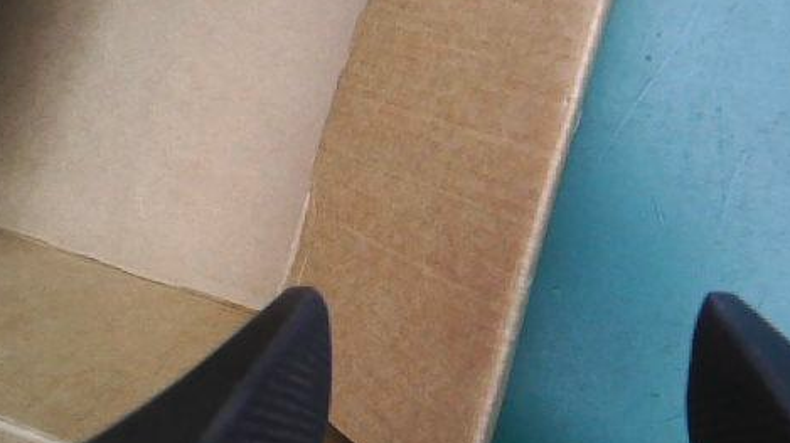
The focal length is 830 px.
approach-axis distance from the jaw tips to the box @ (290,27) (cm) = 21.2
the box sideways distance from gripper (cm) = left by 8.3
